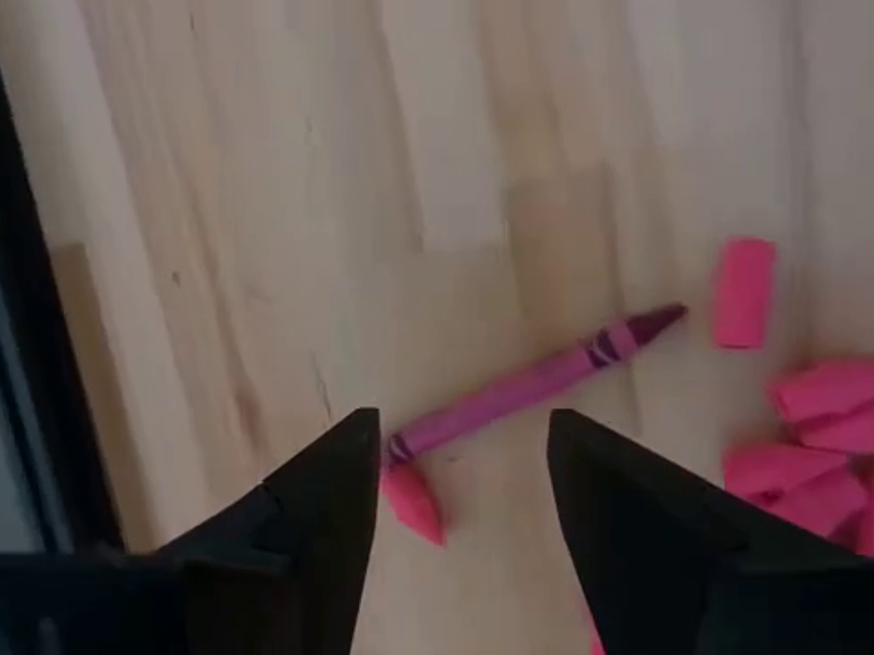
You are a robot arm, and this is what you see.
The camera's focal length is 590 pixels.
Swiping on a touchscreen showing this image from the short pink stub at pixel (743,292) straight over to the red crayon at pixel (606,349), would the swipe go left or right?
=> Left.
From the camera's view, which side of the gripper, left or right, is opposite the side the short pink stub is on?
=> Left.
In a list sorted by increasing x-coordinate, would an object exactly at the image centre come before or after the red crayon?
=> Before.
